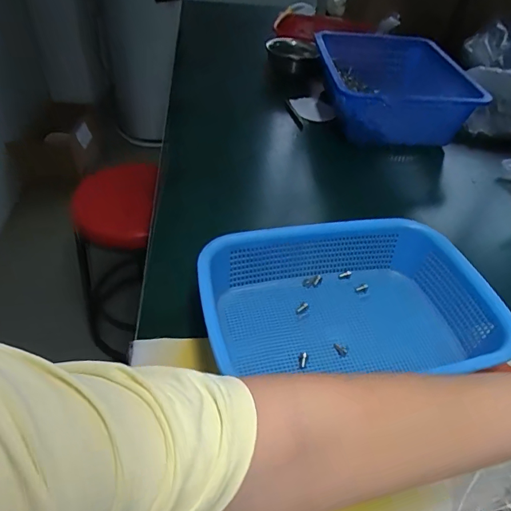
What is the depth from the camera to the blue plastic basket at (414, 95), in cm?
85.5
